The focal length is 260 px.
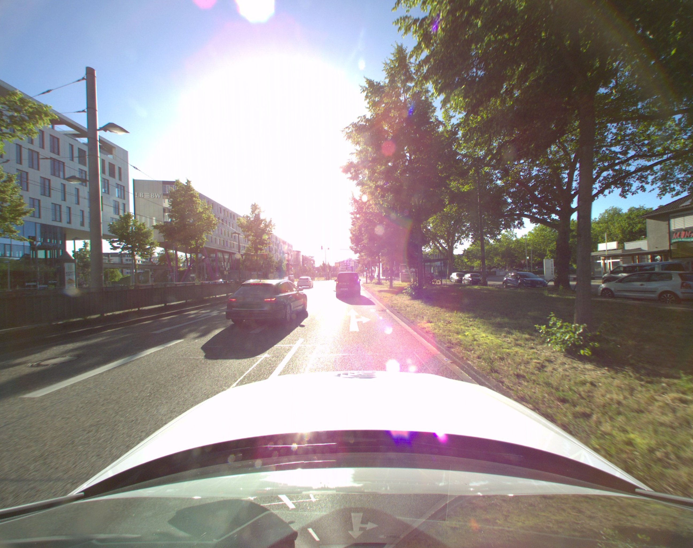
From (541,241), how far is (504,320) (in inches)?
3093

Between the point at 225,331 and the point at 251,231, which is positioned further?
the point at 251,231

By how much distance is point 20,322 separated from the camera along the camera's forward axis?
20.7 ft

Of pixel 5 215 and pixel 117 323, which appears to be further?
pixel 5 215

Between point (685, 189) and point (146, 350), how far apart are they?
29.0 m

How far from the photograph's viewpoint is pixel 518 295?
13084 mm

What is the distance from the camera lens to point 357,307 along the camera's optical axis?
43.5ft

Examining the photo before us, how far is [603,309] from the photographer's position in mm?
8084

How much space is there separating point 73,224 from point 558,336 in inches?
2467

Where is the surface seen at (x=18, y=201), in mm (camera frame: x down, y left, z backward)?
(-3907, 18663, -14551)

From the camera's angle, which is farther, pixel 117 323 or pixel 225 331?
pixel 117 323

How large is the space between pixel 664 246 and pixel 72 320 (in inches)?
1671

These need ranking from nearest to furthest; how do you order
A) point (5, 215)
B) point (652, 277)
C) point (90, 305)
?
point (90, 305) < point (652, 277) < point (5, 215)

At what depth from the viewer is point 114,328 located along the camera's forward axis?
8002mm

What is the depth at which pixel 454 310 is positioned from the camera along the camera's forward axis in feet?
30.6

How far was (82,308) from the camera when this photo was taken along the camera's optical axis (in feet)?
25.5

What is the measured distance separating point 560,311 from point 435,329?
4632 millimetres

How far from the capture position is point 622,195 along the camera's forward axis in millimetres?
17811

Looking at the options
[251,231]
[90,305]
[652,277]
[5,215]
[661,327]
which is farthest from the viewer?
[251,231]

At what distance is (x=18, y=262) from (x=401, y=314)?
5357 centimetres

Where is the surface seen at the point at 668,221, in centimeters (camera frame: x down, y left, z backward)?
(-478, -3024, -2478)

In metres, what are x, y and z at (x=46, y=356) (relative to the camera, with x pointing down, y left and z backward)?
(1.68, 6.20, -5.28)

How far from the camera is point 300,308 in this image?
10.6 meters
